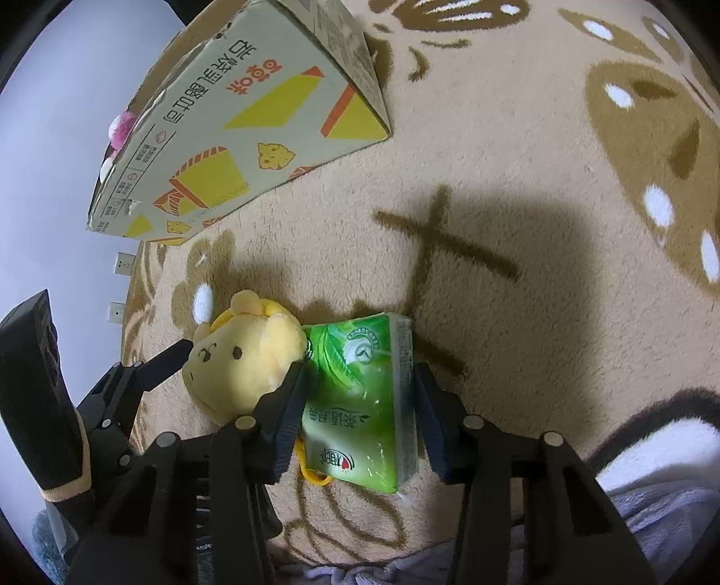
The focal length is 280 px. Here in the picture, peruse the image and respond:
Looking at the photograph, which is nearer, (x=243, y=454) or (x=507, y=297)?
(x=243, y=454)

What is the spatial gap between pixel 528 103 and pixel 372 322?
14.5cm

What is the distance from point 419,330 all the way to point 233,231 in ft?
0.53

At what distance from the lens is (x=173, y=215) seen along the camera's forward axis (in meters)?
0.18

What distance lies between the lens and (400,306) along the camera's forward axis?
5.16 inches

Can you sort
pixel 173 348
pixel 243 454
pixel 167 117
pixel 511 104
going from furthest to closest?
1. pixel 173 348
2. pixel 511 104
3. pixel 167 117
4. pixel 243 454

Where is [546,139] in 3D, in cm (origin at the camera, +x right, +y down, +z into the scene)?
(9.4, -8.0, 9.9)

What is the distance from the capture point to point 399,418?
99mm

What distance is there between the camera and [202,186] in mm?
154

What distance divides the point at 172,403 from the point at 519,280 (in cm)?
31.1

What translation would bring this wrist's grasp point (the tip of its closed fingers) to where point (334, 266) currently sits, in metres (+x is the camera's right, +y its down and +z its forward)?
(-0.015, -0.054, 0.021)

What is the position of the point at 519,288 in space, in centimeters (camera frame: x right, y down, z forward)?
(6.9, -0.4, 10.6)

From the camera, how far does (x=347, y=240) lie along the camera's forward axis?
14.8 centimetres

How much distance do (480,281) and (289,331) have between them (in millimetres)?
87

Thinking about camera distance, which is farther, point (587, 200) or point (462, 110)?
point (462, 110)

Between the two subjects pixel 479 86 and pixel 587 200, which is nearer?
pixel 587 200

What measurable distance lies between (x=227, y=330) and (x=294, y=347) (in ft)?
0.15

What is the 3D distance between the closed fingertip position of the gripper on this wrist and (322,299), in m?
0.05

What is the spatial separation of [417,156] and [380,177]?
24 mm

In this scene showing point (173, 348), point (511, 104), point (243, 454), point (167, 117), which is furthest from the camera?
point (173, 348)

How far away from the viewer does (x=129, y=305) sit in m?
0.34

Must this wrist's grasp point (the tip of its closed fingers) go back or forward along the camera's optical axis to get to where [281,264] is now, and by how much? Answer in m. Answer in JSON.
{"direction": "forward", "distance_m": 0.039}

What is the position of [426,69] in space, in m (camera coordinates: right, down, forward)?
(0.044, -0.149, 0.131)

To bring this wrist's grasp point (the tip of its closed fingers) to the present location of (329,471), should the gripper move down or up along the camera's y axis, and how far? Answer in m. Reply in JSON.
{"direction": "down", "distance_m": 0.042}

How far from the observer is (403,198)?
0.13m

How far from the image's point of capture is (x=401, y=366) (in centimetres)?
10.5

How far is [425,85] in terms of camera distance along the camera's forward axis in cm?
13.1
